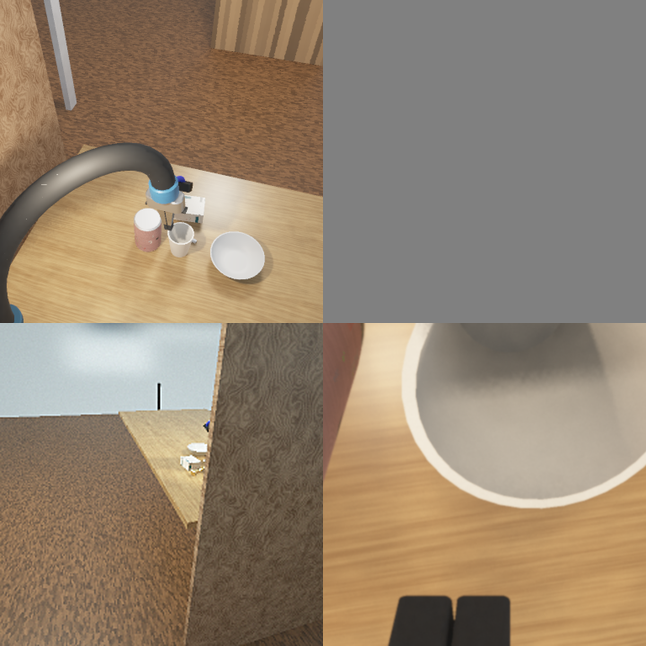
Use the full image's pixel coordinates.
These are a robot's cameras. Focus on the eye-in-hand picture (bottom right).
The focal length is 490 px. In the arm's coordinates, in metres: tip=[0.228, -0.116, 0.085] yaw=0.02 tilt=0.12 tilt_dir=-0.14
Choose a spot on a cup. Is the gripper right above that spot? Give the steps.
Cup: at (546, 404)
Going straight down, the gripper lands at: (445, 357)
Gap right in the image ≈ 0.032 m
Gap up in the image ≈ -0.002 m
Image right, in the arm's axes = (cos(yaw), sin(yaw)) = (cos(0.02), sin(0.02)) = (1.000, 0.020)
Image up, in the arm's axes = (-sin(yaw), cos(yaw)) = (-0.020, 1.000)
Move = gap right × image right + gap up × image up = 0.032 × (1.000, 0.020) + (-0.002) × (-0.020, 1.000) = (0.032, -0.001) m
Target = tip + move = (0.228, -0.116) + (0.032, -0.001) = (0.260, -0.117) m
Distance to move = √(0.032² + (-0.001)²) = 0.032 m
Lined up (within 0.02 m)? 0.032 ≥ 0.02, so no
